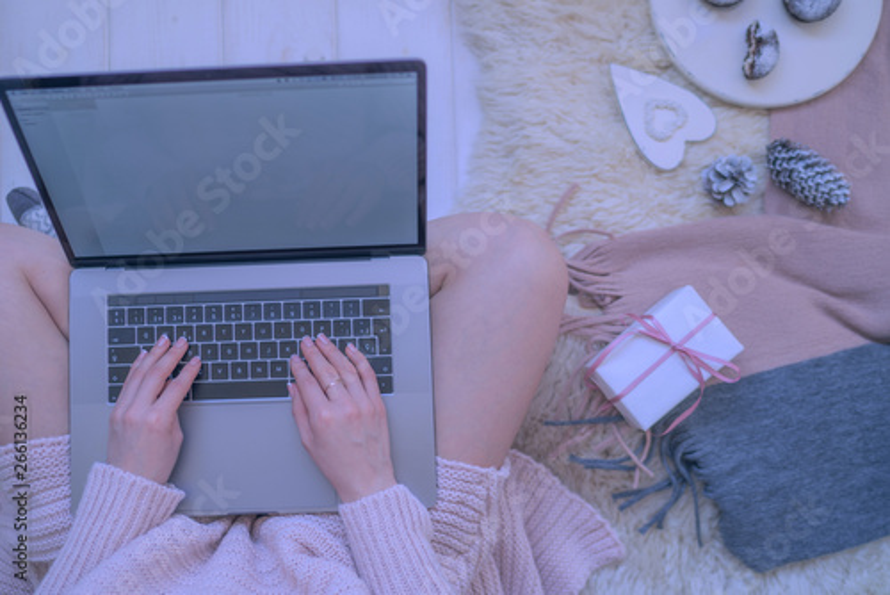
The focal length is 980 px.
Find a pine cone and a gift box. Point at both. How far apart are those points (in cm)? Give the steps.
Pine cone: at (807, 175), depth ≈ 108.7 cm
Gift box: at (664, 358), depth ≈ 102.2 cm
Gap across the image ≈ 26.5 cm
Depth gap = 108.7 - 102.2 = 6.5 cm
Total distance = √(gap across the image² + depth gap²) = √(26.5² + 6.5²) = 27.3 cm
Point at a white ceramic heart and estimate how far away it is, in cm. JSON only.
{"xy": [661, 116], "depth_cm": 112.7}
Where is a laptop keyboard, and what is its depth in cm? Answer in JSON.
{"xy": [250, 335], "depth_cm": 90.0}
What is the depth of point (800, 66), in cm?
110.2
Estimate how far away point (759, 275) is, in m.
1.09
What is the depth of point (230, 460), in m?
0.90
